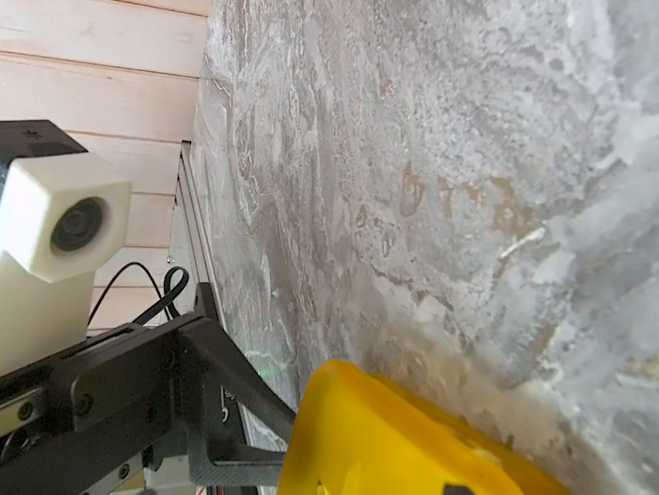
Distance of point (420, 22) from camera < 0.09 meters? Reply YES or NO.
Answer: NO.
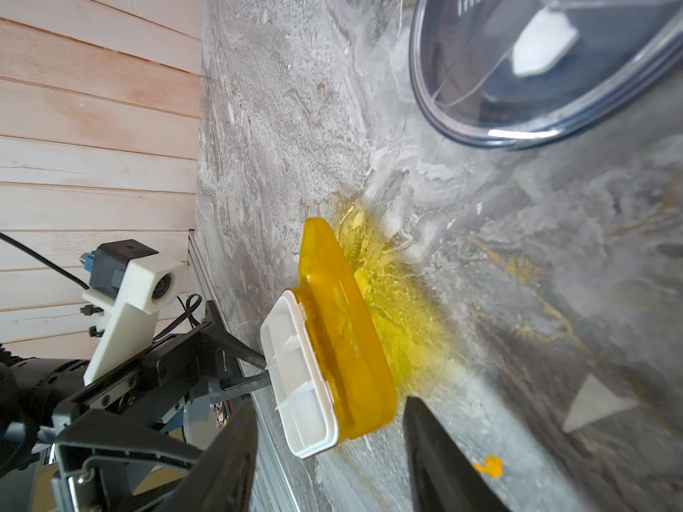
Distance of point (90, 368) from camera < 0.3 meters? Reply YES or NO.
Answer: YES.
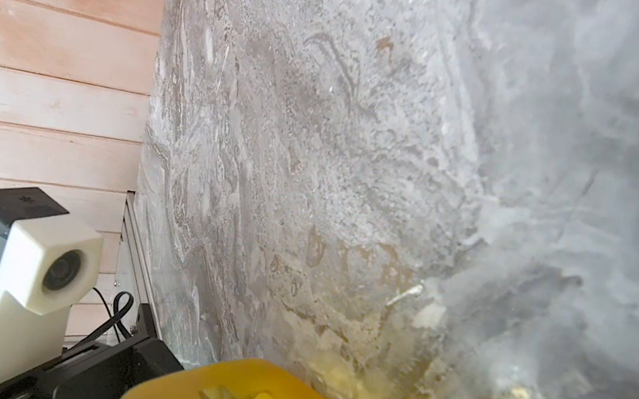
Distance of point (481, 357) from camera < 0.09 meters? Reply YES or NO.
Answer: NO.
